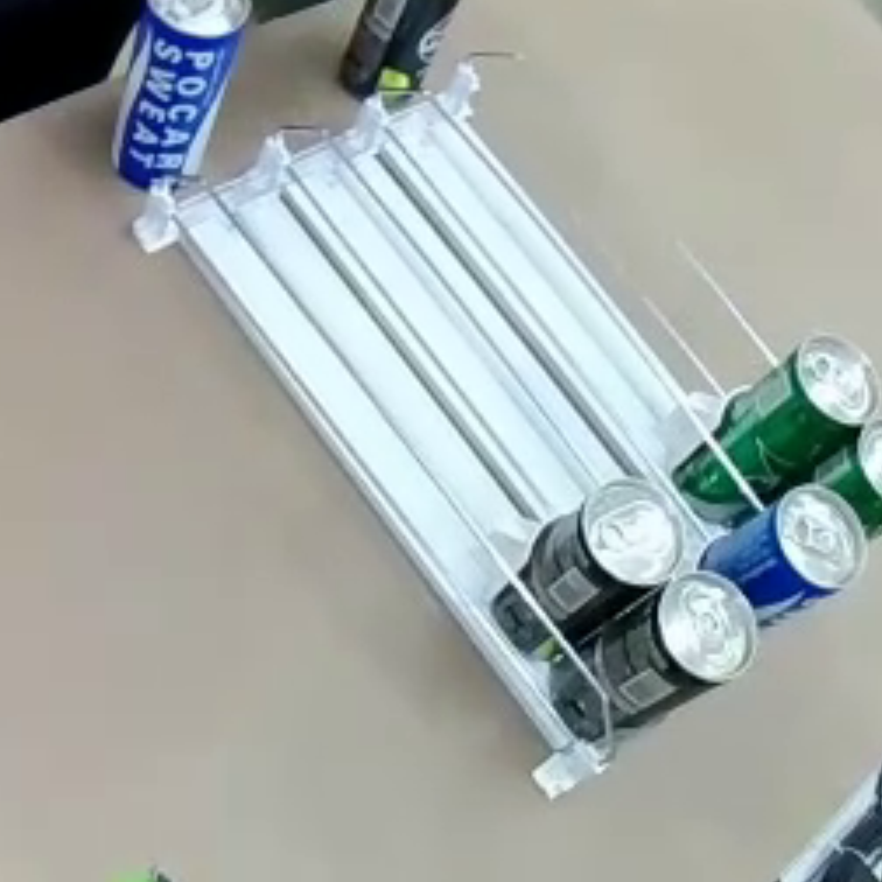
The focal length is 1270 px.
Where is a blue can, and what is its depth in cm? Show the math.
Pixel: (803, 547)
Opposite edges: (761, 514), (819, 601)
Span in pixels = sqrt((819 - 761)**2 + (601 - 514)**2) = 105 px
True span ~ 4.9 cm
Depth = focal length * true span / span in pixels = 1270 * 4.9 / 105 = 59.3 cm
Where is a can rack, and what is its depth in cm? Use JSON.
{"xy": [428, 320], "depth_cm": 70.8}
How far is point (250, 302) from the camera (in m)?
0.67
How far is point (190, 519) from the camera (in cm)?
61.9
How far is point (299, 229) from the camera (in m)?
0.70
